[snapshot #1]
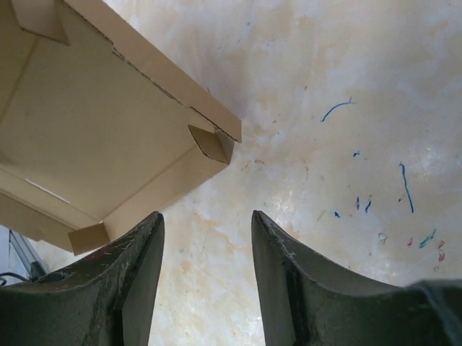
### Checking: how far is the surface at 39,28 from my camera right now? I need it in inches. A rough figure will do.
6 in

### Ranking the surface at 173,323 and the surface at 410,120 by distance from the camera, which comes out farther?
the surface at 173,323

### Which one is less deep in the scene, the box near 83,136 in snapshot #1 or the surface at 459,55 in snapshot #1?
the surface at 459,55 in snapshot #1

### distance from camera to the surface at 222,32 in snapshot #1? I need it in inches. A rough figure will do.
9 in

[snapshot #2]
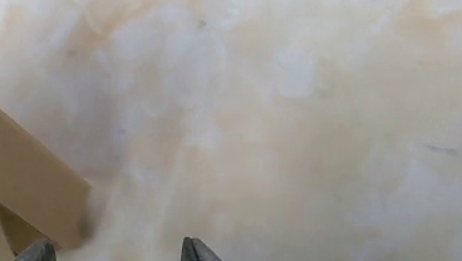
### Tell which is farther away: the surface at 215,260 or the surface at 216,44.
the surface at 216,44

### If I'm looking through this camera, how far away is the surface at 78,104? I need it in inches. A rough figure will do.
10 in

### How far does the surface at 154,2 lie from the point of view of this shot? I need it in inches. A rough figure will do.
9 in

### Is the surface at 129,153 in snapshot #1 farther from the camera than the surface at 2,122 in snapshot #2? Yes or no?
yes

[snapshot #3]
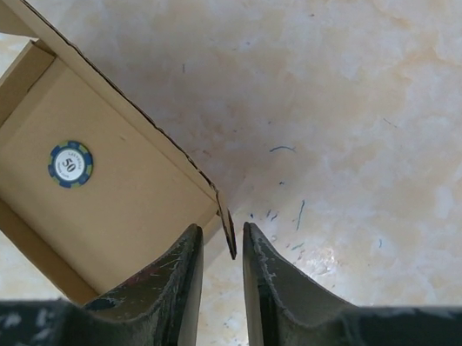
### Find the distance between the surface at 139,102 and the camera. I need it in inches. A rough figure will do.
12 in

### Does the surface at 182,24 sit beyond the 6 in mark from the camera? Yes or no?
yes

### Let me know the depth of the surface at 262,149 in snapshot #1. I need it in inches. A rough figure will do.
8 in

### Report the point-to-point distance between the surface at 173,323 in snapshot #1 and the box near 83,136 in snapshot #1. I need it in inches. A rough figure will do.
7 in

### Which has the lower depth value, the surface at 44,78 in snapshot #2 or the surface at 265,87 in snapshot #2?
the surface at 265,87 in snapshot #2

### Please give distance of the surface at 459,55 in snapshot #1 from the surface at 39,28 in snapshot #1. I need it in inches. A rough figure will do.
8 in

